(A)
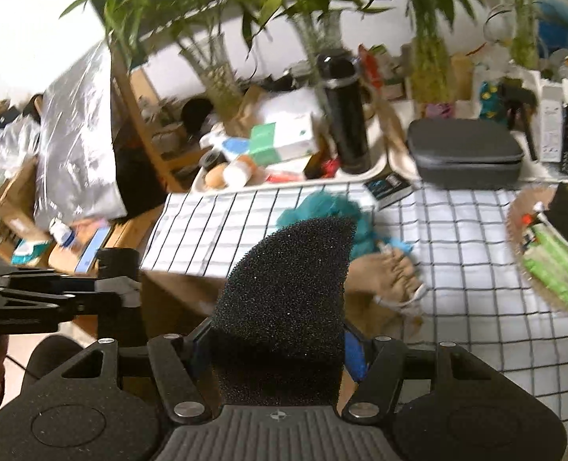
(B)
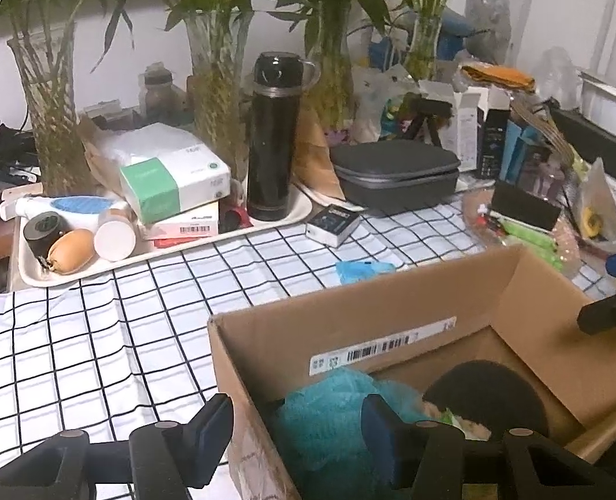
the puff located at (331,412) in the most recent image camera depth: 0.244 metres
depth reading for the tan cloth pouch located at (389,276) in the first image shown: 0.362 metres
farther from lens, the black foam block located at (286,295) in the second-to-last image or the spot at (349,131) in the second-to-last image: the spot at (349,131) in the second-to-last image
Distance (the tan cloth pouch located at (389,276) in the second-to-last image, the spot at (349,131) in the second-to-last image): 0.267 metres
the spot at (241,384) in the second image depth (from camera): 0.184 metres
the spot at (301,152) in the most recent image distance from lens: 0.665 metres
